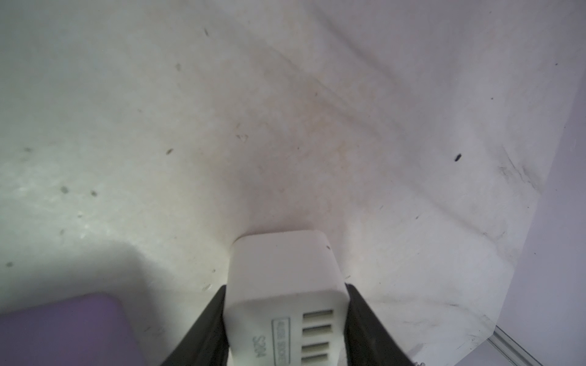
I want to know the distance between the gripper fingertips and the white plastic socket block.
1 in.

